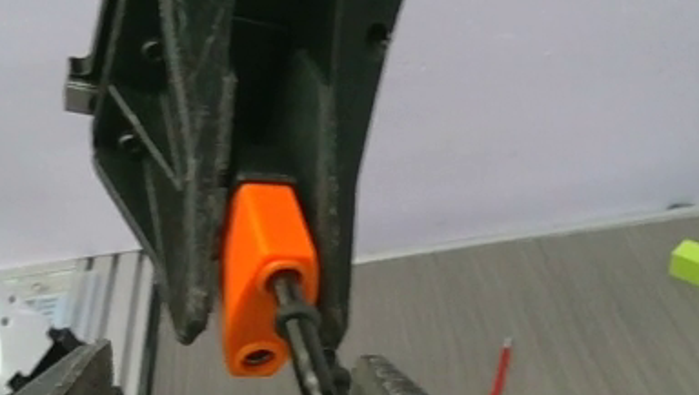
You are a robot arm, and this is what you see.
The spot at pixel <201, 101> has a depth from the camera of 7 inches.
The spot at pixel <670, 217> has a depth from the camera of 33 inches.
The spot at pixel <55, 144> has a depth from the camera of 31 inches.
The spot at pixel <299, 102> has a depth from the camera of 8 inches.
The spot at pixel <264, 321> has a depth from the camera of 7 inches.
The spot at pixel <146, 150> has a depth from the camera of 9 inches.
